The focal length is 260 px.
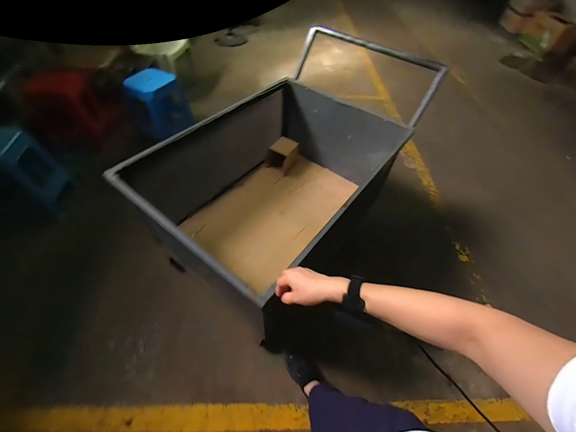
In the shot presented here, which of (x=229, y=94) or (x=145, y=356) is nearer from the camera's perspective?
(x=145, y=356)

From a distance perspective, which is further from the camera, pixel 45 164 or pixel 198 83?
pixel 198 83

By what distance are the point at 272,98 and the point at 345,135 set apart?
0.488 meters

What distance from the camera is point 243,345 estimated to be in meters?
1.197

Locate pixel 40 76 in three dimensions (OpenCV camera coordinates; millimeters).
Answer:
(-1636, -924, 1725)

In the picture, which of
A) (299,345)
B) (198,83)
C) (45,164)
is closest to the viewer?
(299,345)

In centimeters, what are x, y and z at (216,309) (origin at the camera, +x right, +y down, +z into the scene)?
(-34.6, 45.1, 125.4)

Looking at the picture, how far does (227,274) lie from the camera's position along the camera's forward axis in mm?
730

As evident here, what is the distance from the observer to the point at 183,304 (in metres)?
1.259

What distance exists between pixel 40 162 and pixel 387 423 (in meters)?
2.065

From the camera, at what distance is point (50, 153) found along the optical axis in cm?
161.3

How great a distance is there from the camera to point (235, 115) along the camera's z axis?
57.80 inches

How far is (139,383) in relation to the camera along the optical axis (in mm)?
1111

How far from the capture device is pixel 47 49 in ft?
5.732

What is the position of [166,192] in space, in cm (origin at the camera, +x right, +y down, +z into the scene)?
(-58.1, -11.5, 124.8)

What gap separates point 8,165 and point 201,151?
0.988 meters

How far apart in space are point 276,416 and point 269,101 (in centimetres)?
156.3

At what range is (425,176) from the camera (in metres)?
1.949

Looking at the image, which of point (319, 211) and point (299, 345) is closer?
point (299, 345)

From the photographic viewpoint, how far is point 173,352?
3.897ft

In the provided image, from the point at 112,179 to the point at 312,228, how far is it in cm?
85.4

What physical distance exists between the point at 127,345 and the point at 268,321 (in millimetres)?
639

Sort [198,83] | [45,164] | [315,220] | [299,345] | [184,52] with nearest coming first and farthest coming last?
[299,345] → [315,220] → [45,164] → [184,52] → [198,83]
